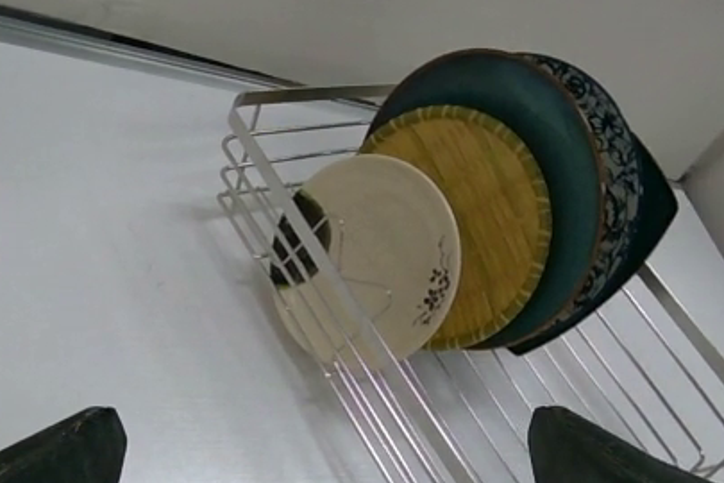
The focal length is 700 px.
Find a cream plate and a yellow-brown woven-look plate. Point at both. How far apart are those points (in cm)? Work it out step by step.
Cream plate: at (394, 238), depth ~ 48.2 cm
Yellow-brown woven-look plate: at (490, 179), depth ~ 48.8 cm
Difference in the image plane ~ 8.0 cm
Depth difference = 48.8 - 48.2 = 0.6 cm
Total distance = sqrt(difference in the image plane**2 + depth difference**2) = sqrt(8.0**2 + 0.6**2) = 8.0 cm
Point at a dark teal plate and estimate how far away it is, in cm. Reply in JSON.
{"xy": [494, 83], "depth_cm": 46.8}
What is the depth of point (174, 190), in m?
0.55
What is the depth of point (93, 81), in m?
0.58
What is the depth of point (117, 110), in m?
0.57
